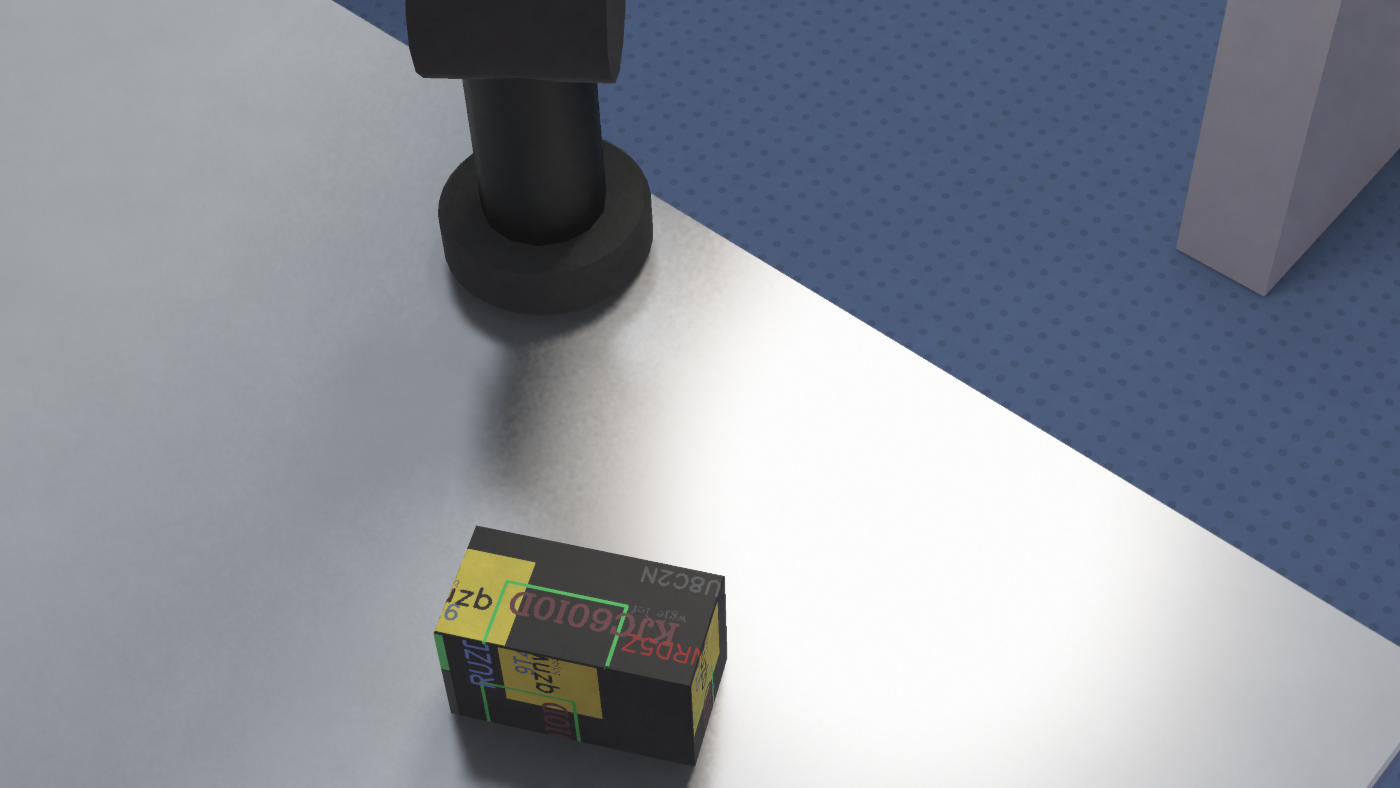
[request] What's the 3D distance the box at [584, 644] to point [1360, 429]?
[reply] 1.53 m.
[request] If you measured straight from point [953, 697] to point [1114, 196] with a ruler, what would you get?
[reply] 1.57 m.
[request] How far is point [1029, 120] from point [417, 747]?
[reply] 1.74 m.
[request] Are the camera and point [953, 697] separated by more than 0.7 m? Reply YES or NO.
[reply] YES.
